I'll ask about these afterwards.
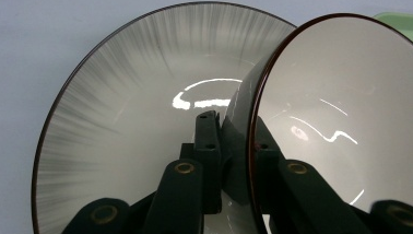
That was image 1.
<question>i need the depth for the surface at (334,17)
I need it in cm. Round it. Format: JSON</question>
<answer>{"answer_cm": 11}</answer>
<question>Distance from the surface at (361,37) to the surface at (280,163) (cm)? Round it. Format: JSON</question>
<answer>{"answer_cm": 11}</answer>
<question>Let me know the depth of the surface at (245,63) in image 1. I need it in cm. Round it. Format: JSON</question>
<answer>{"answer_cm": 23}</answer>
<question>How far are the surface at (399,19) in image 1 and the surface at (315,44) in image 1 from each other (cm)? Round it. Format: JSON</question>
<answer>{"answer_cm": 25}</answer>
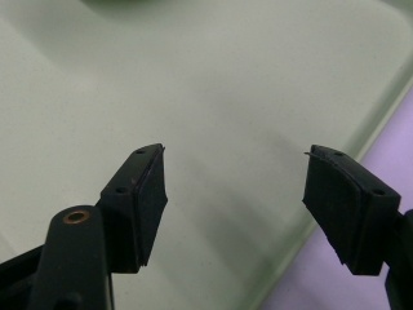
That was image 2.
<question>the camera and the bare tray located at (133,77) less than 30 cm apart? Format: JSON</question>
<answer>{"answer": true}</answer>
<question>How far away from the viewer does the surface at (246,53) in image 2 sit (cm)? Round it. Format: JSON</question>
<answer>{"answer_cm": 18}</answer>
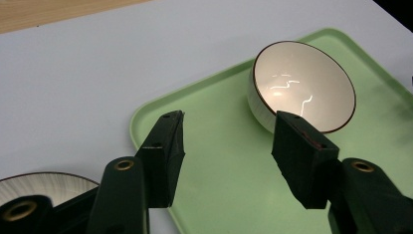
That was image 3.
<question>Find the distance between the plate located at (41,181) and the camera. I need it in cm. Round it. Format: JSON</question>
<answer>{"answer_cm": 23}</answer>
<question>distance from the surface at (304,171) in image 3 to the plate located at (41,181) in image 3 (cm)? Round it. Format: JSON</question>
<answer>{"answer_cm": 26}</answer>
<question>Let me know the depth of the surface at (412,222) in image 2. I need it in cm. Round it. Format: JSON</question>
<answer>{"answer_cm": 7}</answer>
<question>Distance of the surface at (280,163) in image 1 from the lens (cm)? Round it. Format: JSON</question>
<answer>{"answer_cm": 8}</answer>
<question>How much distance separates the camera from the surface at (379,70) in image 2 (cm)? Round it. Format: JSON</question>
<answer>{"answer_cm": 17}</answer>
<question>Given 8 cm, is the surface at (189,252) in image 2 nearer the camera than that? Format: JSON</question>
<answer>{"answer": false}</answer>
